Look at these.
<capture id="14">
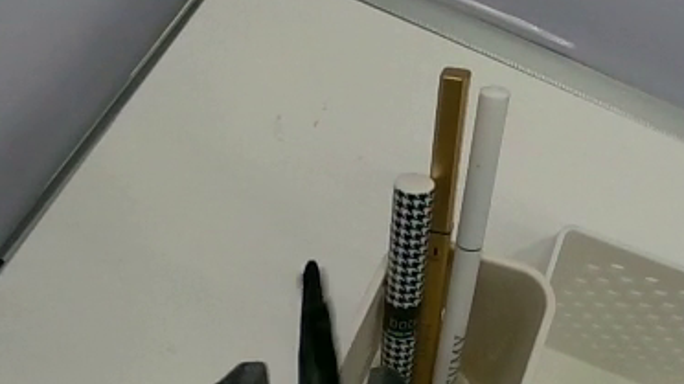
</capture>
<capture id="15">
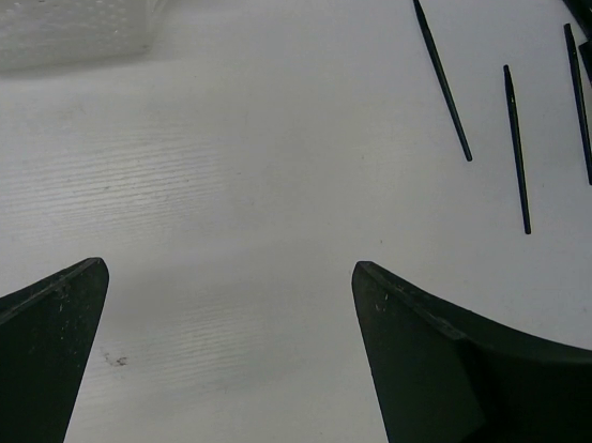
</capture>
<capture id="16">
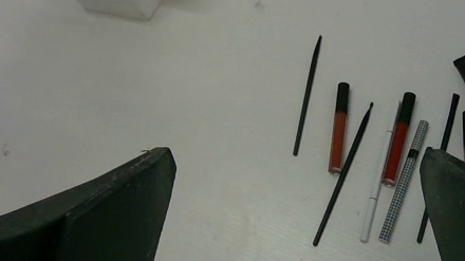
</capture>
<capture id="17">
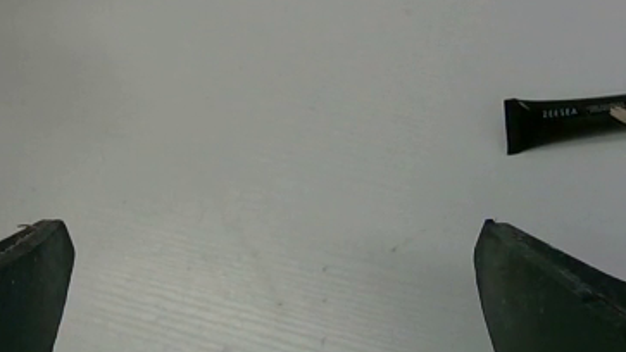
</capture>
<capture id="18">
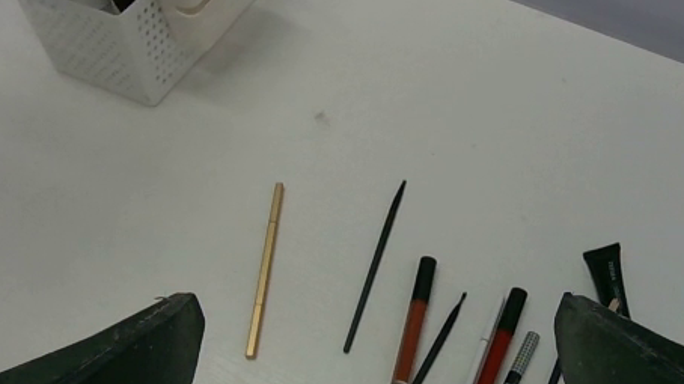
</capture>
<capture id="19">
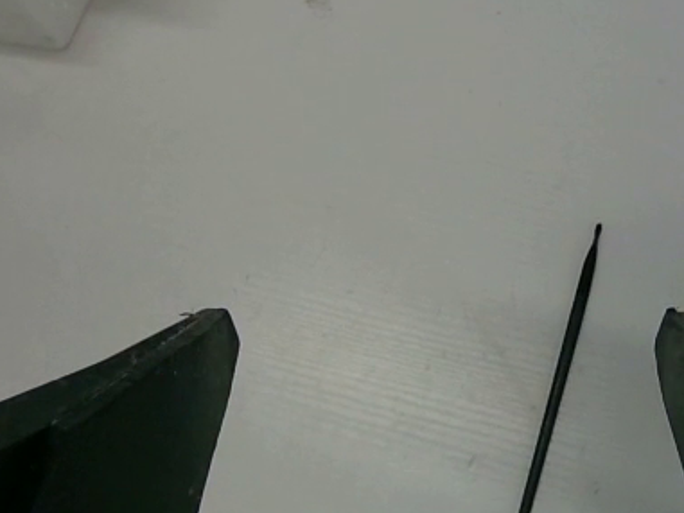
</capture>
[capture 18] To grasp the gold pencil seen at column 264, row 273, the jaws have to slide left.
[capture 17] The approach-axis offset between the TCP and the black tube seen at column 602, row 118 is 15 centimeters.
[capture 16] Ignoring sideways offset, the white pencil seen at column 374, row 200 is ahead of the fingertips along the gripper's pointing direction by 10 centimeters.
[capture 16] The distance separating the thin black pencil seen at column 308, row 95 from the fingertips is 32 centimeters.
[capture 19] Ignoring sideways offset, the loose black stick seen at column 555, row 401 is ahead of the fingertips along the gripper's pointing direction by 7 centimeters.
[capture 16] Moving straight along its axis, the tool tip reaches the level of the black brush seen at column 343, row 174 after 13 centimeters.
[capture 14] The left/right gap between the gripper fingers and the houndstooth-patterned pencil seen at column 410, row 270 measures 2 centimeters right.
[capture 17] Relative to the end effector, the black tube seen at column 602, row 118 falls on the right.
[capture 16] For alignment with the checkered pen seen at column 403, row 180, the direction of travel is right.
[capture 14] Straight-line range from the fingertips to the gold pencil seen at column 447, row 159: 6 centimeters.
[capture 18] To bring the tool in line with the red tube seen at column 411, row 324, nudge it right.
